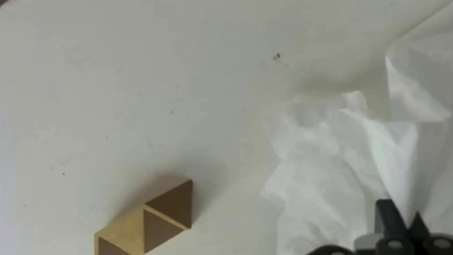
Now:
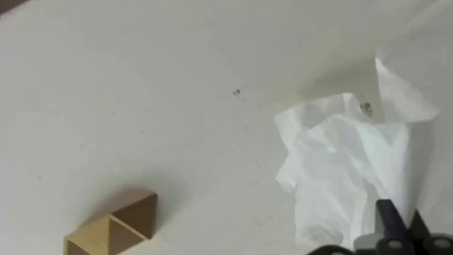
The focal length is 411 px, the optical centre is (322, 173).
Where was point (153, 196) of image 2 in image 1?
[188, 182]
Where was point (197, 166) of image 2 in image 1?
[236, 145]
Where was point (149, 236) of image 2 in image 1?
[188, 226]
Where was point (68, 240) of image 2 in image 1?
[99, 236]
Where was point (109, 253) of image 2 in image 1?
[145, 248]
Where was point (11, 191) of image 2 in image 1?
[34, 190]
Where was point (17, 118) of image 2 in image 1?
[36, 108]
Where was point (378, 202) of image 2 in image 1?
moved
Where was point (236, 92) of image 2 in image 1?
[276, 57]
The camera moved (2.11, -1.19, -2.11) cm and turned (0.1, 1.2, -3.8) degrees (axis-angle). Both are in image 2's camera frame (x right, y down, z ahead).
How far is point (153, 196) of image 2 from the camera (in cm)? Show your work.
Match in image 1: (188, 182)
Lens distortion: small
Without the rotation = (188, 182) rotated by (-0.1, -1.2, 3.8) degrees = (178, 174)
Shift in x = 178 − 153 = 25 px
Pixels from centre = 178 − 322 = -144 px
Depth = (focal length × move right − pixels from centre × move ahead) ÷ shift = (411 × 2.11 − (-144) × (-2.11)) ÷ 25 = (867.21 − 303.84) ÷ 25 = 563.37 ÷ 25 = 22.5 cm
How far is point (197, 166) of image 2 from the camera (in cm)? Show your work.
Match in image 1: (236, 145)
Lens distortion: small
Without the rotation = (236, 145) rotated by (-0.1, -1.2, 3.8) degrees = (229, 140)
Shift in x = 229 − 197 = 32 px
Pixels from centre = 229 − 322 = -93 px
Depth = (focal length × move right − pixels from centre × move ahead) ÷ shift = (411 × 2.11 − (-93) × (-2.11)) ÷ 32 = (867.21 − 196.23) ÷ 32 = 670.98 ÷ 32 = 21.0 cm
